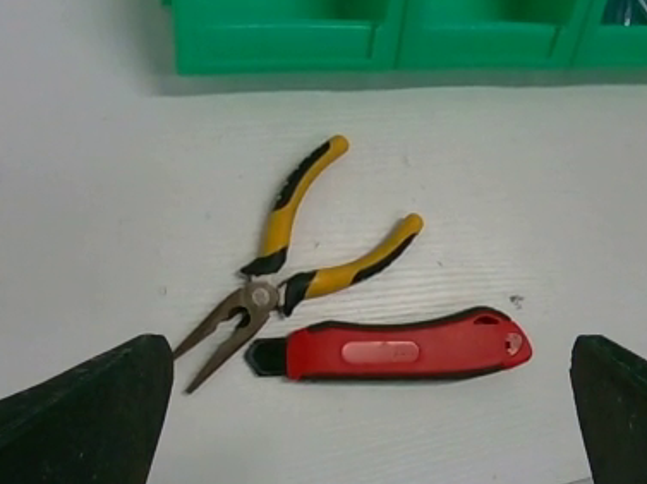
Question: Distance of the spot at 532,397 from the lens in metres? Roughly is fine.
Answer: 0.39

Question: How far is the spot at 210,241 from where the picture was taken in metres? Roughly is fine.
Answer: 0.36

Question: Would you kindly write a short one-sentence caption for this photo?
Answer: Yellow-and-black pliers and a red utility knife lie on a white surface near green bins.

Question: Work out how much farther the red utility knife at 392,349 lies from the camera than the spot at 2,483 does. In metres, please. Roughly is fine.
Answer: 0.26

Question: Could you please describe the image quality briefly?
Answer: Slightly soft and grainy, but clear enough.

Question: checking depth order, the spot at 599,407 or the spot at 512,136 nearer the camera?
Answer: spot at 599,407

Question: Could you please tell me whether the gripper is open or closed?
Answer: It is open.

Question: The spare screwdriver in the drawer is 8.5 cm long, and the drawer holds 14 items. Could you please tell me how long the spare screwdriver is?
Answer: 8.5 cm

